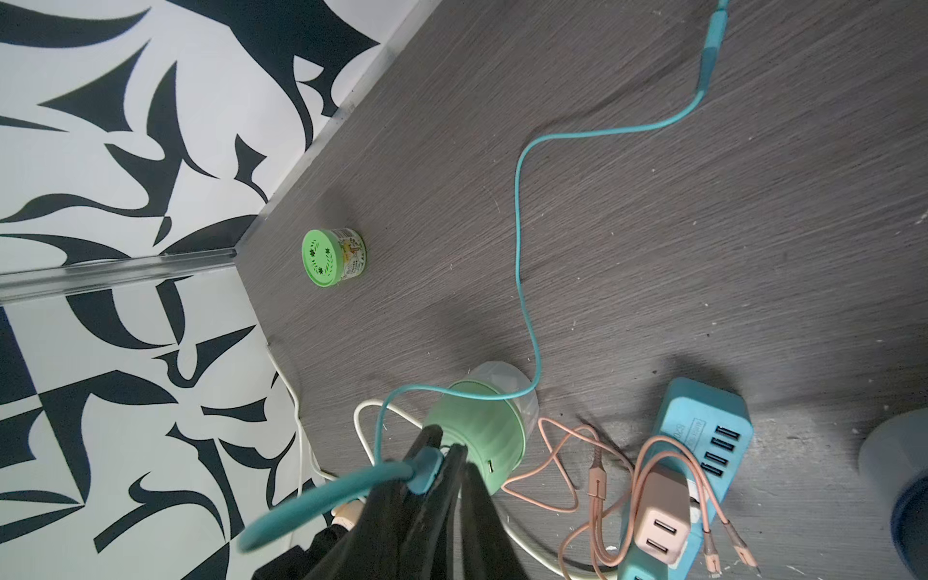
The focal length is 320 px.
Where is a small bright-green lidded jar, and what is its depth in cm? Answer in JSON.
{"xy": [331, 255], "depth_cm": 39.3}
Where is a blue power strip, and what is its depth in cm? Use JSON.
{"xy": [703, 427], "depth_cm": 23.5}
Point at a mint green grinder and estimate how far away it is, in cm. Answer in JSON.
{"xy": [477, 431], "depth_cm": 25.5}
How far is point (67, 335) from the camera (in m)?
0.49
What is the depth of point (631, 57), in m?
0.24
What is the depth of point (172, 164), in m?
0.40
